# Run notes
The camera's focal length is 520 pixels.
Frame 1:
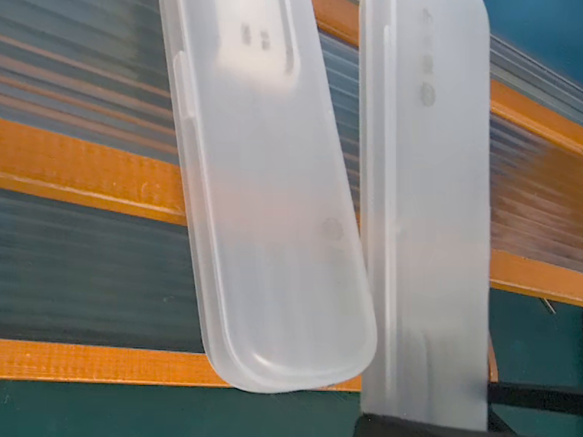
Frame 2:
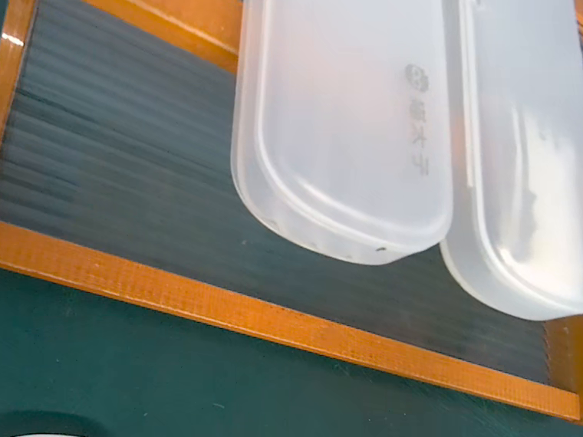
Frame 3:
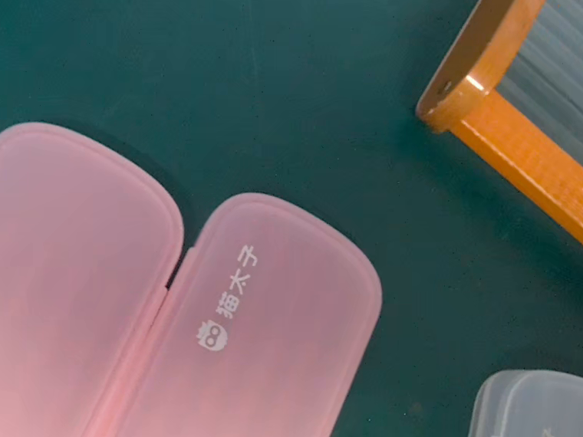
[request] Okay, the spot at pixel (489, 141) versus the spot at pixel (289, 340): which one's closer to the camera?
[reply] The spot at pixel (289, 340)
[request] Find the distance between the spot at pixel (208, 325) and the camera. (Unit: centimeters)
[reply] 18.0cm
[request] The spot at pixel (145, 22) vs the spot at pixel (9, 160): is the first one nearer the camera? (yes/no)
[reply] No
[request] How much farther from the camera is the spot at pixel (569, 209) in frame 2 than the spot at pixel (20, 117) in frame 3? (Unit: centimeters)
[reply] 2.9cm
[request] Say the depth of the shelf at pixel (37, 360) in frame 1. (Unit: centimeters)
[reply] 25.5cm
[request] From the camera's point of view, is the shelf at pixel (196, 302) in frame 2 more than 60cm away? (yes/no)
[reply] No
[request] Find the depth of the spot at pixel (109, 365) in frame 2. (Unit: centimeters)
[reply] 25.8cm
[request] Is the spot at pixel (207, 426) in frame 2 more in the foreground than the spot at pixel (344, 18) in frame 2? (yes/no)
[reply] No
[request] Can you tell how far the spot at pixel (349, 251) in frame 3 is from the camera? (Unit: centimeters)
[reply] 20.3cm
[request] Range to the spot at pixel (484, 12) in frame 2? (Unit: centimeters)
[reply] 21.8cm
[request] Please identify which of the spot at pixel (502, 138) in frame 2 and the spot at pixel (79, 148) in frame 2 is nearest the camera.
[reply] The spot at pixel (502, 138) in frame 2
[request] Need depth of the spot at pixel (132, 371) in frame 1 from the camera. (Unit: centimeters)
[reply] 28.9cm
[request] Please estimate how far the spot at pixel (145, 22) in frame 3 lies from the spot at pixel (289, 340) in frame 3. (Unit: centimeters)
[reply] 12.8cm
